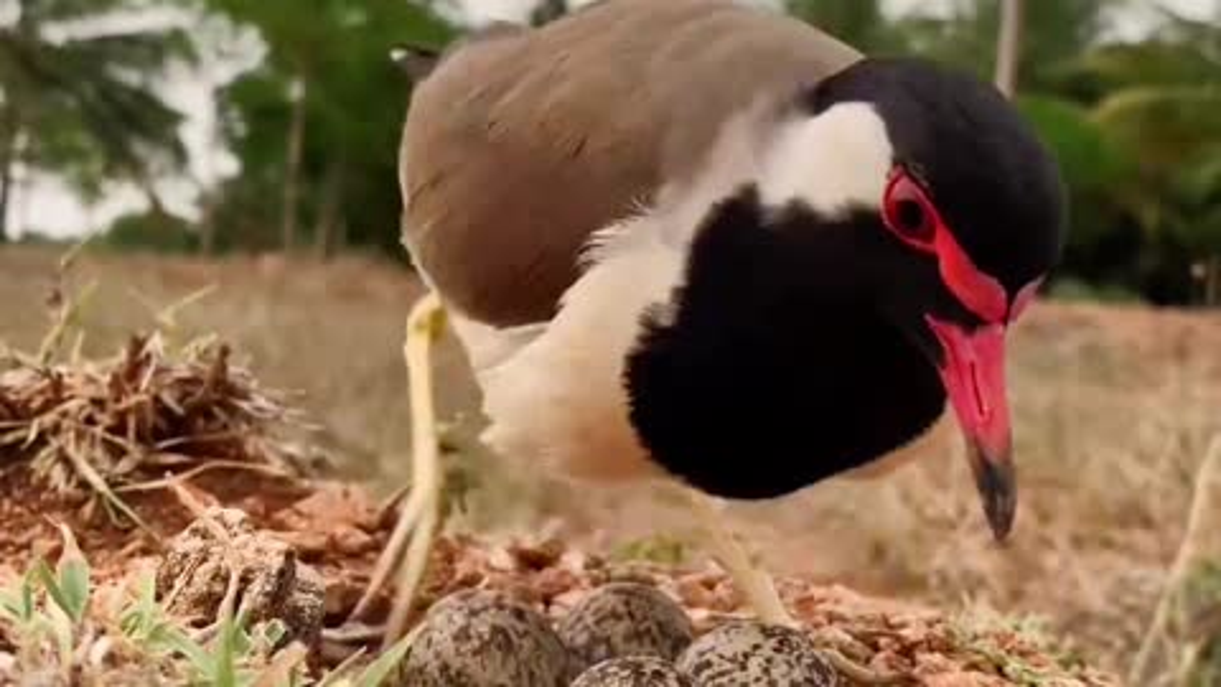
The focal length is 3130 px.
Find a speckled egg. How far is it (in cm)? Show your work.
Position in the image: (624, 624)
Edge pixels: (560, 629), (690, 622)
Size in pixels = √((690 − 560)² + (629 − 622)²) = 130 px
Physical size ≈ 3.2 cm
Depth = focal length × physical size / size in pixels = 3130 × 3.2 / 130 = 77.0 cm
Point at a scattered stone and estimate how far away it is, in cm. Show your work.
Position in the image: (240, 566)
Edge pixels: (166, 553), (321, 604)
Size in pixels = √((321 − 166)² + (604 − 553)²) = 163 px
Physical size ≈ 3.6 cm
Depth = focal length × physical size / size in pixels = 3130 × 3.6 / 163 = 69.1 cm
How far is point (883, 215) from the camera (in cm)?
70.0
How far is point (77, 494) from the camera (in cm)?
88.1
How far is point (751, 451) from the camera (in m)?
0.747
